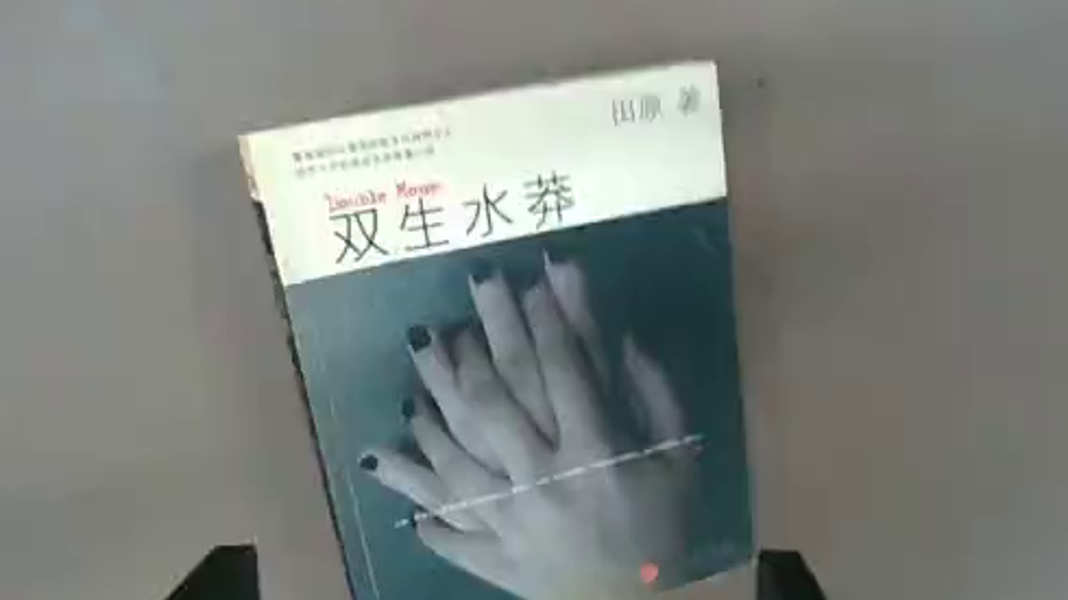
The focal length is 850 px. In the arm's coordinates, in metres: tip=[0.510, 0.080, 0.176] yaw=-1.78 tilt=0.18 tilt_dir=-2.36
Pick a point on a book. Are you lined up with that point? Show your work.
Book: at (502, 265)
Where the gripper would land: (476, 334)
Error right in the image ≈ 0.010 m
Error up in the image ≈ 0.025 m
Image right, in the arm's axes = (cos(yaw), sin(yaw)) = (cos(-1.78), sin(-1.78)) = (-0.208, -0.978)
Image up, in the arm's axes = (-sin(yaw), cos(yaw)) = (0.978, -0.208)
Move = error right * image right + error up * image up = 0.010 * (-0.208, -0.978) + 0.025 * (0.978, -0.208) = (0.022, -0.015) m
New position = tip + move = (0.510, 0.080) + (0.022, -0.015) = (0.532, 0.065) m
Length of the move = sqrt(0.022^2 + (-0.015)^2) = 0.027 m
Lined up (within 0.02 m)? 0.027 >= 0.02, so no
